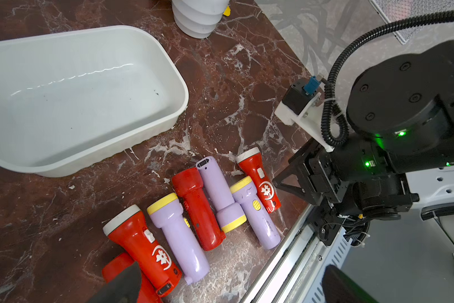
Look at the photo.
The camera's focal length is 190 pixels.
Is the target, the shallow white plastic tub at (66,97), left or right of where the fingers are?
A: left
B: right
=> A: left
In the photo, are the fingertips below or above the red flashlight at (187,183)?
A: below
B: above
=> A: below
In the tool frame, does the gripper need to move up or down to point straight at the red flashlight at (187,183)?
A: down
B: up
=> A: down
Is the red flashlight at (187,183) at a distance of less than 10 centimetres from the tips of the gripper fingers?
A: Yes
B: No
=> B: No
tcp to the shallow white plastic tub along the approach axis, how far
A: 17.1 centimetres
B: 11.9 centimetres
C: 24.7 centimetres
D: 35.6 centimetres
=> C: 24.7 centimetres
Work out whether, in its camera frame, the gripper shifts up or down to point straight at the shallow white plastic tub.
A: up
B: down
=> A: up
